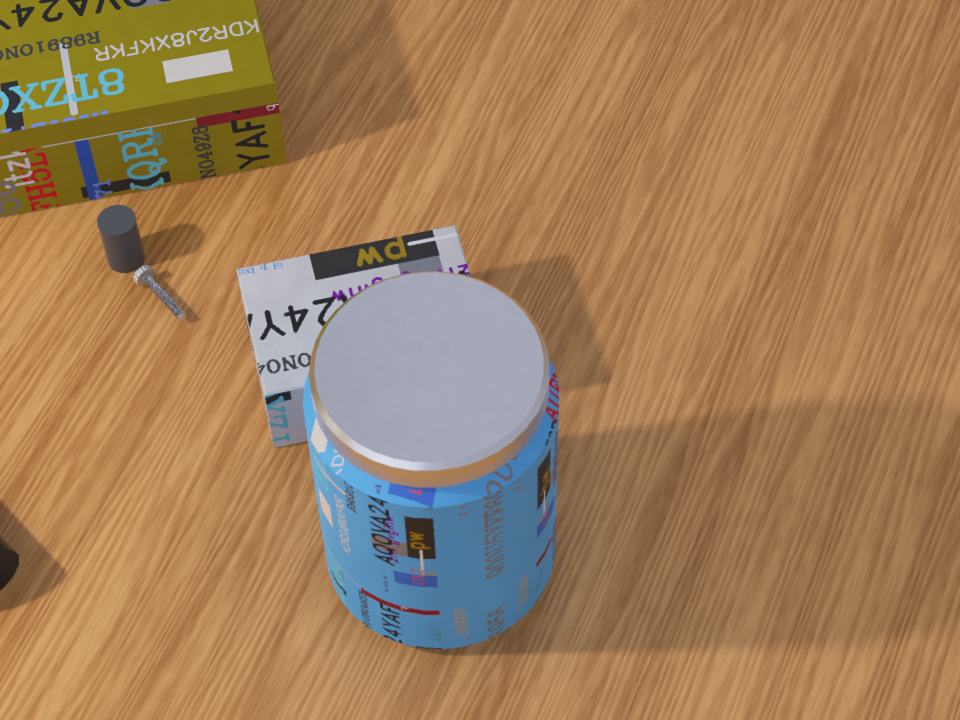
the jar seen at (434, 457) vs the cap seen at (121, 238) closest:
jar
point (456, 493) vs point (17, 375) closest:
point (456, 493)
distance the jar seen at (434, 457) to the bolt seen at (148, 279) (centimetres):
25
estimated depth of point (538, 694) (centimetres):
80
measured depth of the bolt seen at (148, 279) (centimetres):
90
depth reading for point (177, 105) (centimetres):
90
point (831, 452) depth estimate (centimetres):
86
